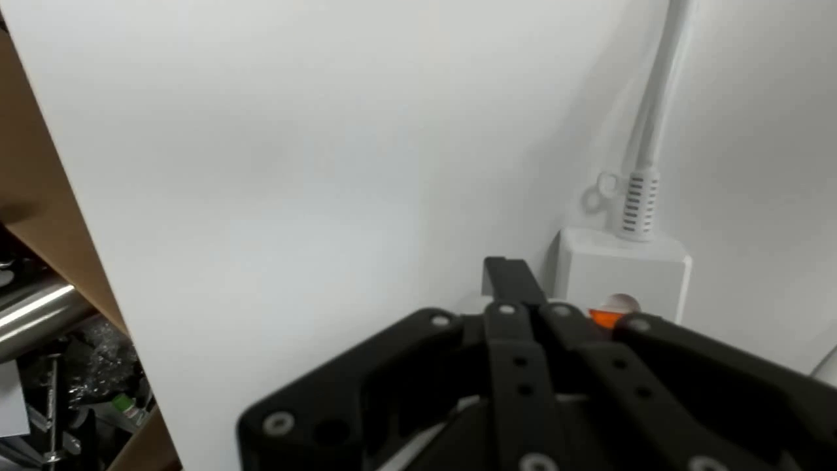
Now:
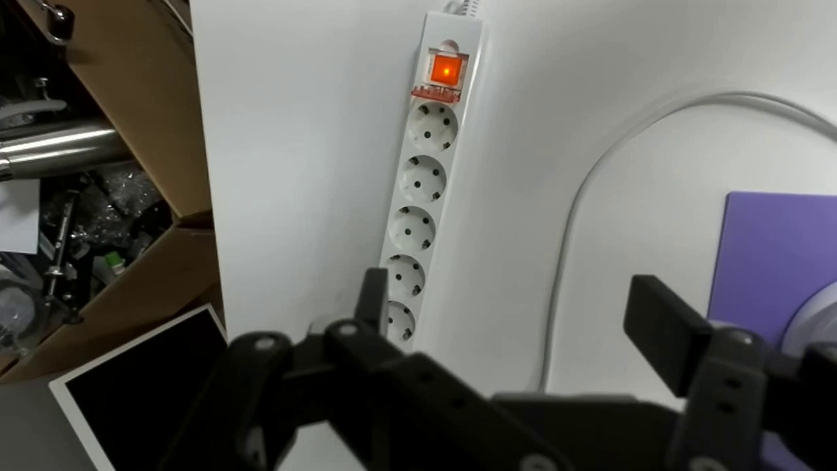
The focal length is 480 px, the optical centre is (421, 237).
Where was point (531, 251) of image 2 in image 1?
out of view
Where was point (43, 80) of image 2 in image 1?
out of view
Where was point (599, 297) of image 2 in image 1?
out of view
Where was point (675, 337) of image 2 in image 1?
on the gripper
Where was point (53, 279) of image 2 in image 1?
[52, 466]
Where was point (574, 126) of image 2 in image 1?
[724, 316]
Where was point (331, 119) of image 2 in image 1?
[319, 341]
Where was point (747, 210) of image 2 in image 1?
out of view
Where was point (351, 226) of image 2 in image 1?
out of view
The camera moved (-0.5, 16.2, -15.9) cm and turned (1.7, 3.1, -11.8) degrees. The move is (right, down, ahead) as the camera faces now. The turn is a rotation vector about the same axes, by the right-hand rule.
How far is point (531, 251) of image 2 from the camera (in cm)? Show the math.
Same point in image 1: out of view, so can't triangulate
Estimated depth ~ 41.9 cm
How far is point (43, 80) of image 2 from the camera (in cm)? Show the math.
Same point in image 1: out of view, so can't triangulate
Estimated depth ~ 79.6 cm
